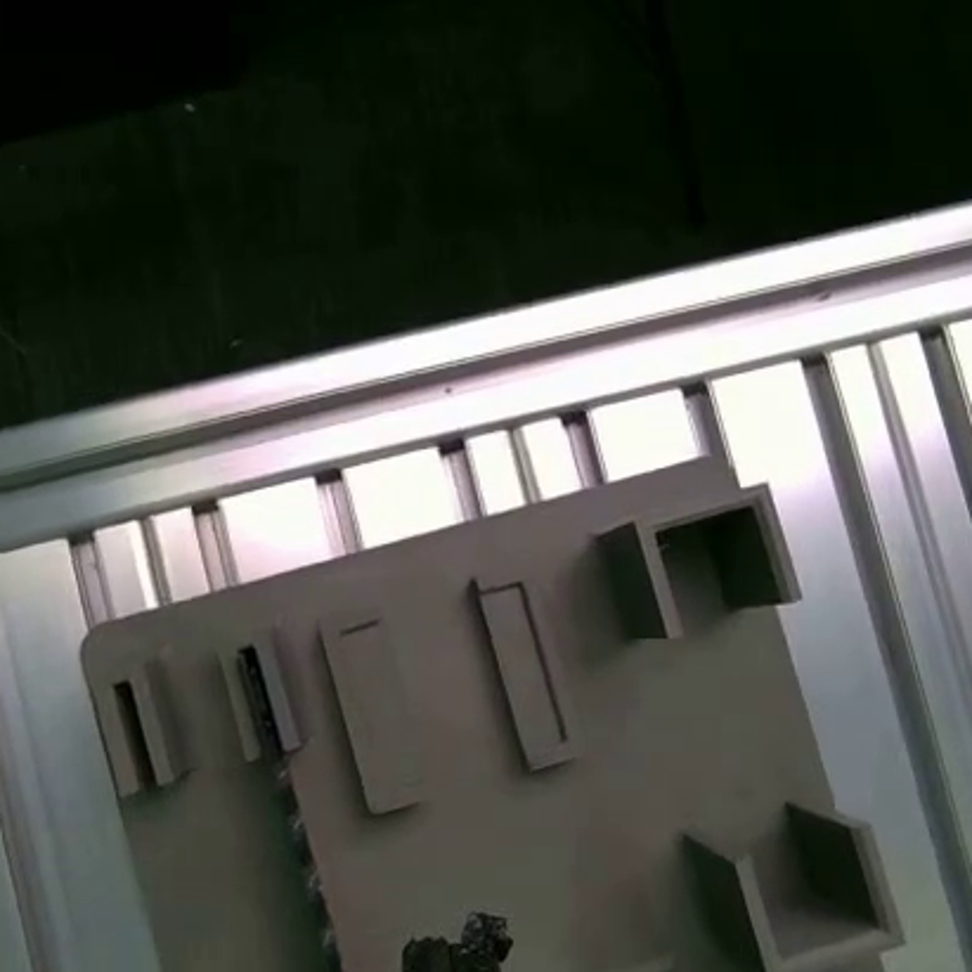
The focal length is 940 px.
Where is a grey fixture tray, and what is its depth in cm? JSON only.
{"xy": [500, 715], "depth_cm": 28.1}
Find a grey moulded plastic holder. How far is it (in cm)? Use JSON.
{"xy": [798, 904], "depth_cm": 26.9}
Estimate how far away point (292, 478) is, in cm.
29.1
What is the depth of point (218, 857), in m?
0.278
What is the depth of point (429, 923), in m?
0.277
